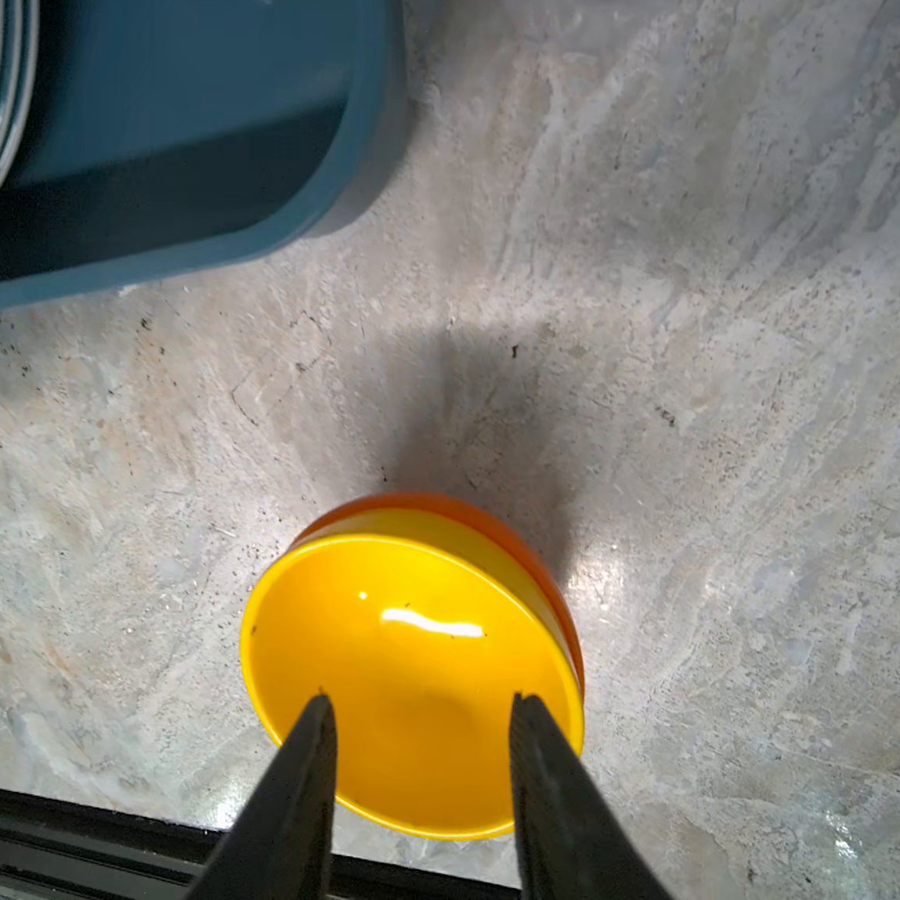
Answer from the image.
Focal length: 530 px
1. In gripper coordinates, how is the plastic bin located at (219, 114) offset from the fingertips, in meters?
0.078 metres to the left / 0.095 metres up / 0.180 metres forward.
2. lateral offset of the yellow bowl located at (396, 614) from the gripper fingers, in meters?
0.007 metres to the left.
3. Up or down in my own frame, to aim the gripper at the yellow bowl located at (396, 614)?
Down.
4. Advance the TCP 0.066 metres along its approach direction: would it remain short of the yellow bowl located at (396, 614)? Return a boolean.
True
